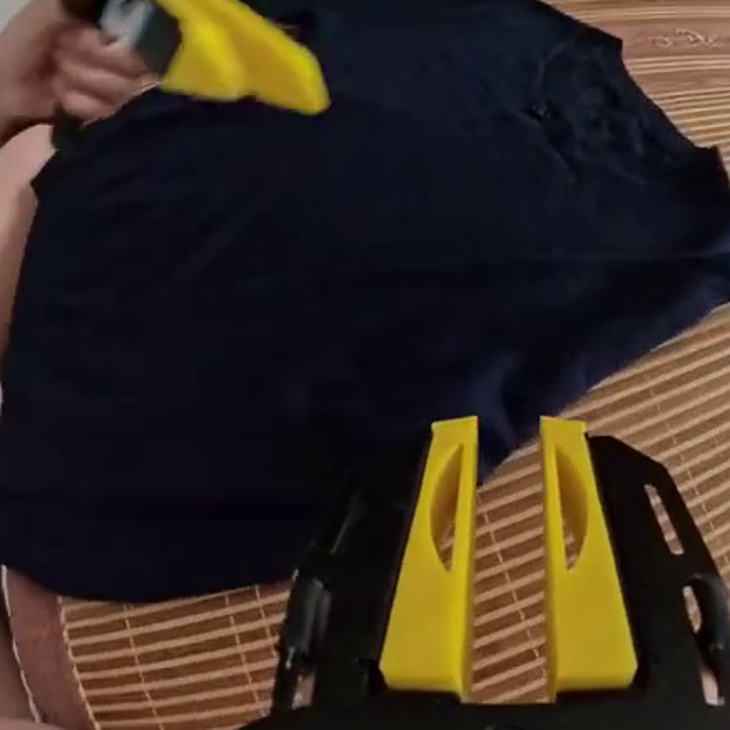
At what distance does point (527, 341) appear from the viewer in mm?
300

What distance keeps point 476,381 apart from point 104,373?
29.8 cm

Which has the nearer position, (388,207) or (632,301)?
(632,301)

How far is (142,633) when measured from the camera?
0.931ft

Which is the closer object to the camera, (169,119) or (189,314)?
(189,314)

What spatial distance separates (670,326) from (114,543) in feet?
1.394

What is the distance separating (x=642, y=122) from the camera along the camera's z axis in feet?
1.210

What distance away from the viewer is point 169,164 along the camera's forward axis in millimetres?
458

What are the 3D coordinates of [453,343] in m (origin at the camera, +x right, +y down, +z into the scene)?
(0.059, -0.015, 0.313)

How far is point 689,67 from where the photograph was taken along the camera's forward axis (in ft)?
1.312

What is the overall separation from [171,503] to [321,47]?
502mm

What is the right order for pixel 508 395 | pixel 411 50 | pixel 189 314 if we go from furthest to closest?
pixel 411 50 → pixel 189 314 → pixel 508 395

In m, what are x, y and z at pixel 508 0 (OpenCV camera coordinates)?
(0.152, -0.483, 0.495)

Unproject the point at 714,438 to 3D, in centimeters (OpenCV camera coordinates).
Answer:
(22.1, 4.9, 24.2)

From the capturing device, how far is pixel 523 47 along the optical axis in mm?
446

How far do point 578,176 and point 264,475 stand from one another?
0.339m

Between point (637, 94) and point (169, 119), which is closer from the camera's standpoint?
point (637, 94)

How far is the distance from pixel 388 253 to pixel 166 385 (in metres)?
0.194

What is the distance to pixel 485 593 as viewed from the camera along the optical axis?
24.4 centimetres

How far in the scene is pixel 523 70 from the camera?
1.398 feet

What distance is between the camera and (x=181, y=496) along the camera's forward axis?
1.025 ft

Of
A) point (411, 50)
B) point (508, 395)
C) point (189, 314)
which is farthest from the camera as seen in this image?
point (411, 50)

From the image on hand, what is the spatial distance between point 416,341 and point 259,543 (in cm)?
16.6
